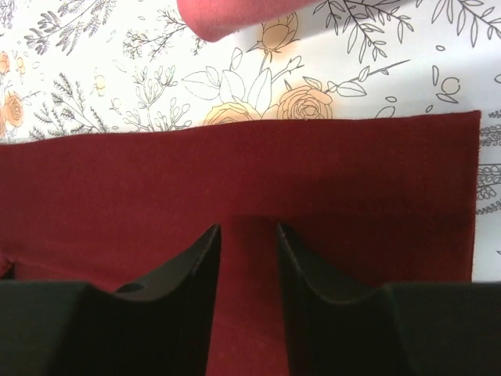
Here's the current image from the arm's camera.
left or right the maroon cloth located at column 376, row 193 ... right
